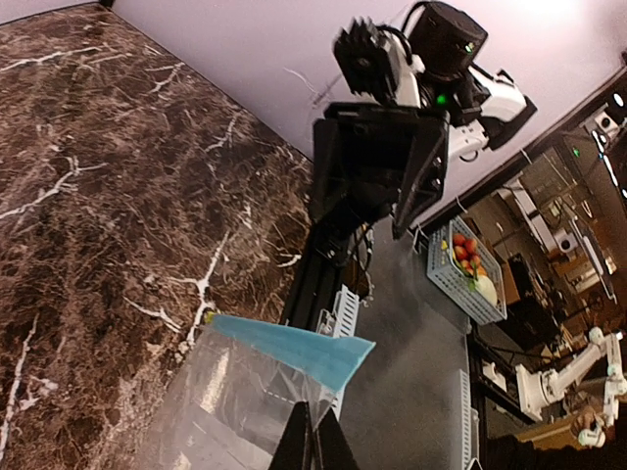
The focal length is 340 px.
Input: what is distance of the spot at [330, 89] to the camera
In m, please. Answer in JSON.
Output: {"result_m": 0.681}
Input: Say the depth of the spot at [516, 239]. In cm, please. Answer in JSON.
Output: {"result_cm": 351.5}
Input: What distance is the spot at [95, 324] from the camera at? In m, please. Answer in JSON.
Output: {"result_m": 0.281}
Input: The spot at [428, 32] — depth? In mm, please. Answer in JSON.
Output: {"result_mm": 233}
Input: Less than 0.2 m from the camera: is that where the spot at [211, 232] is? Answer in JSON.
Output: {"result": false}
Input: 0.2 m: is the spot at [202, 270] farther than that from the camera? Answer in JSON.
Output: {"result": true}
